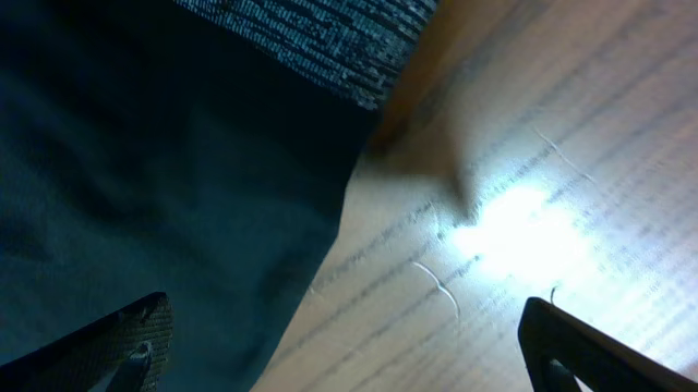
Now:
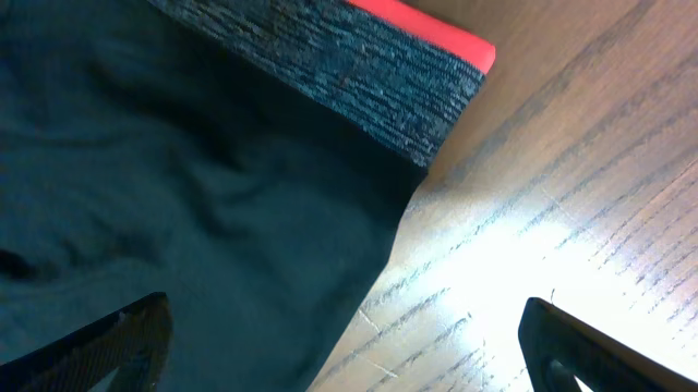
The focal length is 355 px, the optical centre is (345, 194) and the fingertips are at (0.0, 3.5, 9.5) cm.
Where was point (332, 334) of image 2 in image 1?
[279, 319]
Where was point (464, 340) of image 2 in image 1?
[435, 311]
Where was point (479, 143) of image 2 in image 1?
[452, 67]
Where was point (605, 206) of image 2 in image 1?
[616, 145]
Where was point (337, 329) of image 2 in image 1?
[285, 313]
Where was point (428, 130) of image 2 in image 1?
[376, 53]
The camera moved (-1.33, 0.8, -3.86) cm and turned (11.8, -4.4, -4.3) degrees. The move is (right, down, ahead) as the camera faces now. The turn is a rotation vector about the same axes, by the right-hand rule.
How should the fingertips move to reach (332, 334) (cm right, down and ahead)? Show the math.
In image 1: (279, 319)
Lens distortion: small
Corrected for the turn = (279, 319) rotated by (-11.8, 4.4, 4.3) degrees = (289, 402)
Shift in y = 402 - 334 = 68 px
Pixels from centre = 402 - 194 = 208 px
Depth = (focal length * move down - pixels from centre * move ahead) / shift = (355 * 0.8 - 208 * (-3.86)) / 68 = (284 - (-802.88)) / 68 = 1086.88 / 68 = 16.0 cm
Right of the camera = (x - centre x) * depth / focal length = (332 - 345) * 16.0 / 355 = -0.6 cm
Down from the camera = (y - centre y) * depth / focal length = (334 - 194) * 16.0 / 355 = 6.3 cm
Offset = (right, down, depth) - fingertips = (-0.6, 6.3, 16.0) - (0.0, 3.5, 9.5) = (-0.6, 2.8, 6.5) cm
Between the fingers? no
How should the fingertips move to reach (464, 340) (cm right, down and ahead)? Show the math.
In image 1: (435, 311)
Lens distortion: small
Corrected for the turn = (435, 311) rotated by (-11.8, 4.4, 4.3) degrees = (462, 412)
Shift in y = 412 - 340 = 72 px
Pixels from centre = 412 - 194 = 218 px
Depth = (focal length * move down - pixels from centre * move ahead) / shift = (355 * 0.8 - 218 * (-3.86)) / 72 = (284 - (-841.48)) / 72 = 1125.48 / 72 = 15.6 cm
Right of the camera = (x - centre x) * depth / focal length = (464 - 345) * 15.6 / 355 = 5.2 cm
Down from the camera = (y - centre y) * depth / focal length = (340 - 194) * 15.6 / 355 = 6.4 cm
Offset = (right, down, depth) - fingertips = (5.2, 6.4, 15.6) - (0.0, 3.5, 9.5) = (5.2, 2.9, 6.1) cm
Between the fingers? no
